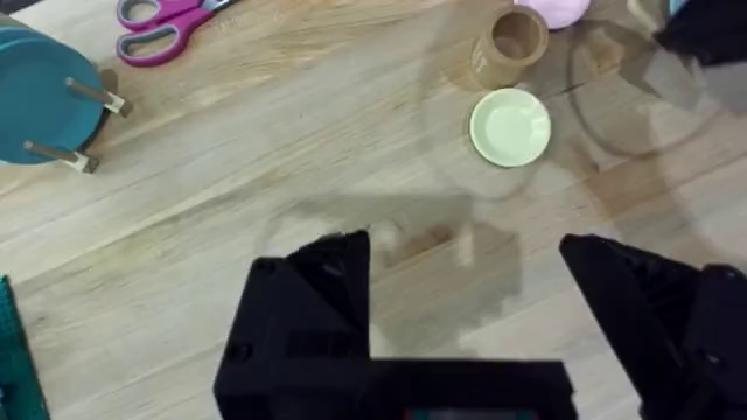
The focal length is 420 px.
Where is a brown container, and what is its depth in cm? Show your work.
Location: (511, 41)
Edges: (487, 27), (528, 66)
Span in the image = sqrt((528 - 487)^2 + (66 - 27)^2) = 57 px
Real span ≈ 5.0 cm
Depth = focal length * real span / span in the image = 420 * 5.0 / 57 = 36.8 cm
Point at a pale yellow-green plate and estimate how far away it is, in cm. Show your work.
Location: (509, 120)
Edges: (469, 127), (550, 127)
Span in the image = 550 - 469 = 81 px
Real span ≈ 7.9 cm
Depth = focal length * real span / span in the image = 420 * 7.9 / 81 = 41.0 cm
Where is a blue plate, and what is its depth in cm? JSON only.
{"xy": [50, 117], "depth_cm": 38.6}
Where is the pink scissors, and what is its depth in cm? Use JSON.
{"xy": [180, 16], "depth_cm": 43.4}
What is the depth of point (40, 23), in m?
0.446
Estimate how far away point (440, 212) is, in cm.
42.7
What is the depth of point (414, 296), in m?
0.422
